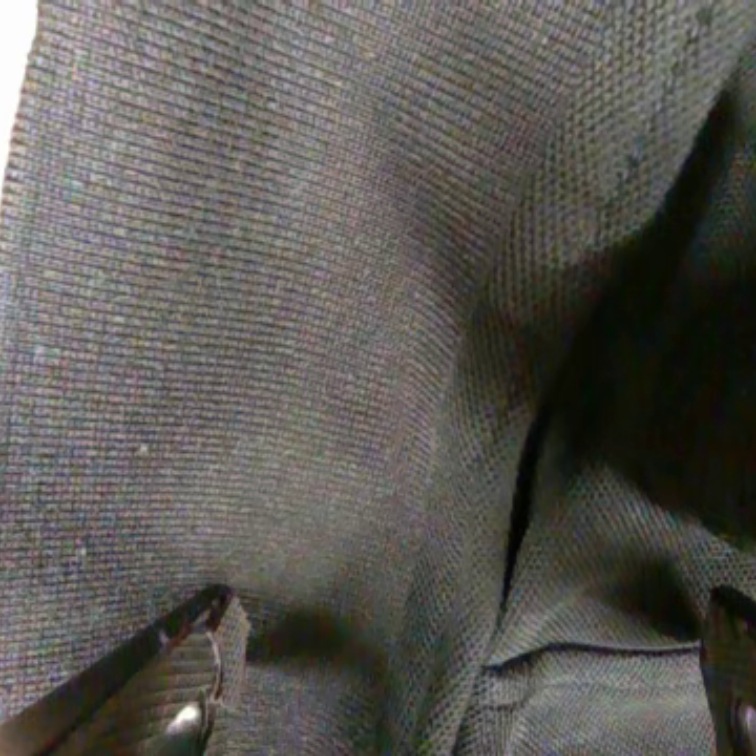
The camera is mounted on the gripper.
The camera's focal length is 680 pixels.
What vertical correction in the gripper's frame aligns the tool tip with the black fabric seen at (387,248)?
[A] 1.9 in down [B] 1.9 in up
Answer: [B]
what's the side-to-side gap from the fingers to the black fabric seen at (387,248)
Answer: 0.4 in left.
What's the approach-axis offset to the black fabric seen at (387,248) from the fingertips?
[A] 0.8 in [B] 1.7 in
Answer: [A]
